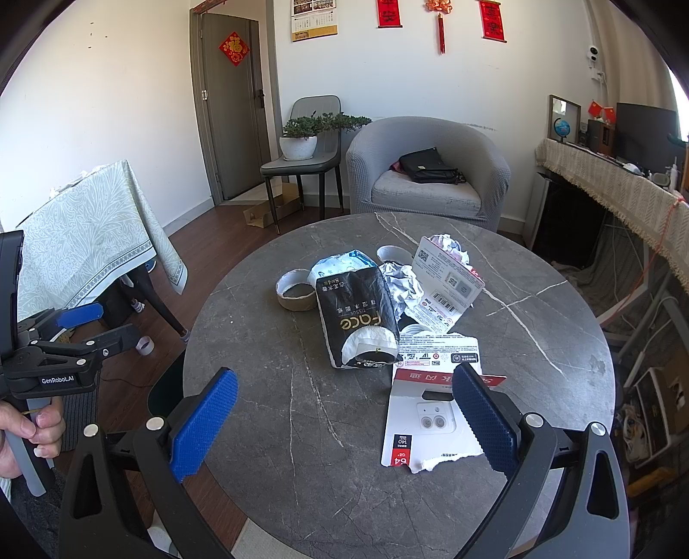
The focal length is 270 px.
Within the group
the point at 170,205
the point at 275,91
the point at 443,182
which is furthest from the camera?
the point at 170,205

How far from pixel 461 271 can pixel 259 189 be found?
2641mm

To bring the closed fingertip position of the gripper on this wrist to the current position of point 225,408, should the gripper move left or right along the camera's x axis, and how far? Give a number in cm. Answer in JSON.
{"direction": "left", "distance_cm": 5.0}

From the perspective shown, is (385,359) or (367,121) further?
(367,121)

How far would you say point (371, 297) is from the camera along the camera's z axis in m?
0.203

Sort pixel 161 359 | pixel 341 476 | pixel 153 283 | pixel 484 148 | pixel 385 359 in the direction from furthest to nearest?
pixel 153 283 > pixel 484 148 > pixel 161 359 > pixel 385 359 > pixel 341 476

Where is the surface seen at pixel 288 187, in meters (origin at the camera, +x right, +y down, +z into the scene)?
(-0.412, -0.767, 1.842)

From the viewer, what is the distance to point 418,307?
0.248 m

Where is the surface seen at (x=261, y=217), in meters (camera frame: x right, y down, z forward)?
(-0.561, -0.495, 1.696)

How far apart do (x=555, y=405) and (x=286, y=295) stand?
0.961 feet

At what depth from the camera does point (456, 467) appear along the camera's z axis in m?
0.136

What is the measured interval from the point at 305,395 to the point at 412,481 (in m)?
0.104

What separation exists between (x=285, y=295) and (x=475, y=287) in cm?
19.8

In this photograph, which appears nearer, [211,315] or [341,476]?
[341,476]

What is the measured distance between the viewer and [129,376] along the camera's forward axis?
0.763m

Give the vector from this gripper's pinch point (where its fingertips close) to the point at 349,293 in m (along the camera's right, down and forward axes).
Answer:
(0.004, -0.033, 0.076)

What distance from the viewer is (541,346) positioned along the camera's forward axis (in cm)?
20.5

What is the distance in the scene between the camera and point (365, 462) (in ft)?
0.487

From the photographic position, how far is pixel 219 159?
208.1 centimetres

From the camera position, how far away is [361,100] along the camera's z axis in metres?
1.341

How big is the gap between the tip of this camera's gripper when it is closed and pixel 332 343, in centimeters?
7.0

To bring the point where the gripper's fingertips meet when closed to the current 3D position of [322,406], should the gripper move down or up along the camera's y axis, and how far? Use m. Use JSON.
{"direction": "down", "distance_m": 0.051}

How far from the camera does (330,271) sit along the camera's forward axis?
267 mm

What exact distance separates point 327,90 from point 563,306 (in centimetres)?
175.9

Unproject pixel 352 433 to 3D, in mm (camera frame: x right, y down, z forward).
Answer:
(6, 101, 166)

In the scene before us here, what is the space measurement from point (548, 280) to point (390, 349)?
276 mm

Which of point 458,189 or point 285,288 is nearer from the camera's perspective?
point 285,288
